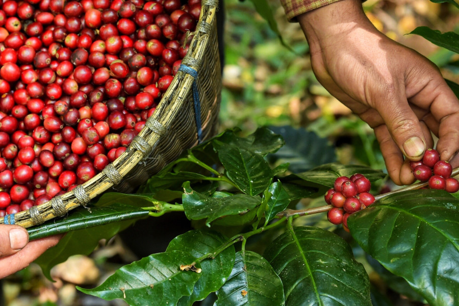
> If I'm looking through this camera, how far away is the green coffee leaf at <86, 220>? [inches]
21.1 inches
